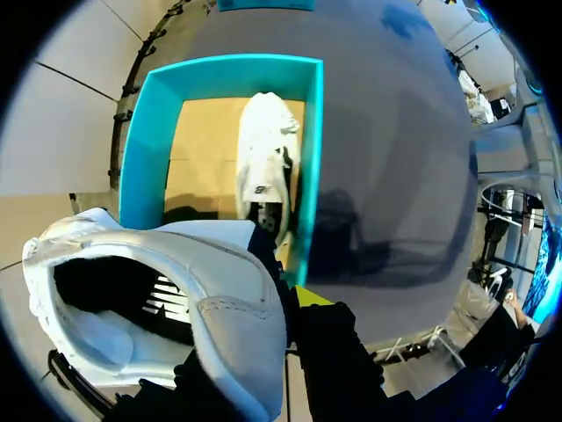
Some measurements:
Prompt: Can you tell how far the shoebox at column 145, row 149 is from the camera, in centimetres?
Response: 25.3cm

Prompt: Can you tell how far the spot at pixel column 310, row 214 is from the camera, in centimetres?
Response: 22.0cm

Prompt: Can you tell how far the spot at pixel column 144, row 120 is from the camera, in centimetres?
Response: 22.5cm

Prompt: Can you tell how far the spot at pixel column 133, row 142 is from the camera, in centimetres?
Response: 21.8cm

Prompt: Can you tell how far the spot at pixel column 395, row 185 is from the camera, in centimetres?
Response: 35.6cm

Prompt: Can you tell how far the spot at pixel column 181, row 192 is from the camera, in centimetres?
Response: 34.8cm

